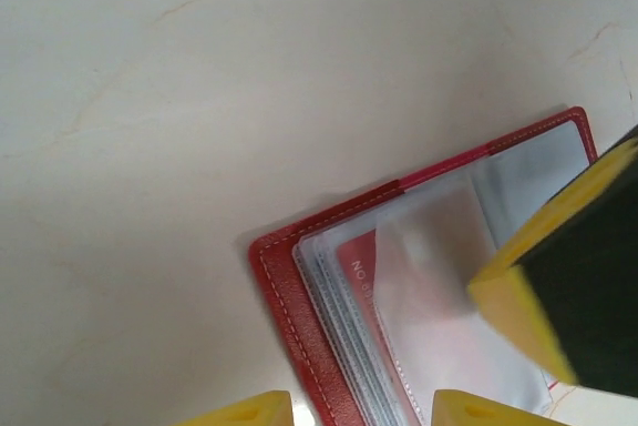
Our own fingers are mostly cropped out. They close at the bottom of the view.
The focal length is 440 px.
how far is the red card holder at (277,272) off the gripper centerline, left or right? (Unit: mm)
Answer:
left by 26
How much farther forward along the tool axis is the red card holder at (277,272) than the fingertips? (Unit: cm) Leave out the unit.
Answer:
4.8
